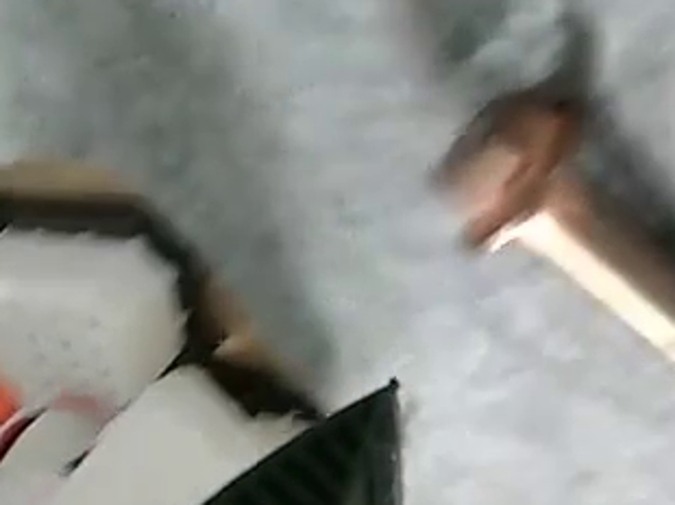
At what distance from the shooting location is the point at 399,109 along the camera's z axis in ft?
0.423

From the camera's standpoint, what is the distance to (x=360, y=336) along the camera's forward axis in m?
0.175

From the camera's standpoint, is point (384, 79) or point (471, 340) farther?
point (471, 340)

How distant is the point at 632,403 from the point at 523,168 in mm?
45

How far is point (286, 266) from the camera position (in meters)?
0.175

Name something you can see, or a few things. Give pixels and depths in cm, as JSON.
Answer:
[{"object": "bolt", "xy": [671, 308], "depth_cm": 11.9}]

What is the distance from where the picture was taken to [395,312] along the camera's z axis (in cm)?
16.2

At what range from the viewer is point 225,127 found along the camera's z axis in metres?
0.158

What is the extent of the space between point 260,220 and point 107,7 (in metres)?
0.041

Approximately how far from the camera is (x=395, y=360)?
17.3 cm

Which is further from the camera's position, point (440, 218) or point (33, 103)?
point (33, 103)

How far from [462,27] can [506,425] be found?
77mm

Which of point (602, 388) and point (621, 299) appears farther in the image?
point (602, 388)

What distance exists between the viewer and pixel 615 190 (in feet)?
0.386

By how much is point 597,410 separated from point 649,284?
3.4 centimetres

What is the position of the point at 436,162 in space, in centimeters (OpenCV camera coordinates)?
(1.3, -1.2, 13.3)

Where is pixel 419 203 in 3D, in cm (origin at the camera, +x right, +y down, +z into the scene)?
(1.2, -0.7, 13.9)

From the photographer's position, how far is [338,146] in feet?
0.463
